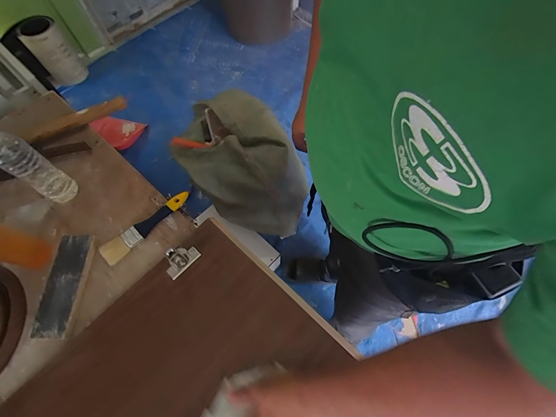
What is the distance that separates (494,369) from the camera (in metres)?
0.263

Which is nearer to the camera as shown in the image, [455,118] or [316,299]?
[455,118]

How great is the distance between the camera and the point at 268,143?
825mm

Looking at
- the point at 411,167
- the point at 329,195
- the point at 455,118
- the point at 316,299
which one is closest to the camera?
the point at 455,118

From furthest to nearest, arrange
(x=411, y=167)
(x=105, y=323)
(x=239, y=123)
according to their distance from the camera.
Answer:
(x=239, y=123)
(x=105, y=323)
(x=411, y=167)

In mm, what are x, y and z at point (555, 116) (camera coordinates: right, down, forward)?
(131, -44, 132)

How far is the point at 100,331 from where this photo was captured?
444mm

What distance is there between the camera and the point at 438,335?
31.9 cm

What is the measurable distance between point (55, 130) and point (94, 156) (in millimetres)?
99

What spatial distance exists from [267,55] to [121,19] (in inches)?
37.87

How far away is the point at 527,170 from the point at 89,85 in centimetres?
221.7

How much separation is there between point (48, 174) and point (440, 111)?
63.3 cm

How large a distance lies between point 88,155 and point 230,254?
0.404 metres

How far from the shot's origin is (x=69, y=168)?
59.7cm

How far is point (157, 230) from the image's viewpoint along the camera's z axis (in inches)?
21.28

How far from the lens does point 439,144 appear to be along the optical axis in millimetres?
185

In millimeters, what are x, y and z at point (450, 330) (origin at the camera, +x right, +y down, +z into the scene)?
(194, 137, 314)

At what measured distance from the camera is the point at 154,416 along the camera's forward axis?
0.399 metres

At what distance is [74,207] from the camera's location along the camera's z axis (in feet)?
1.867

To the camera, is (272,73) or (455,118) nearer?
(455,118)

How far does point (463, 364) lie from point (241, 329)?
0.297m

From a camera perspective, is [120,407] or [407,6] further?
[120,407]

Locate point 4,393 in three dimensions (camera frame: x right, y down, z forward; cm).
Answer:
(-42.5, 28.9, 43.6)
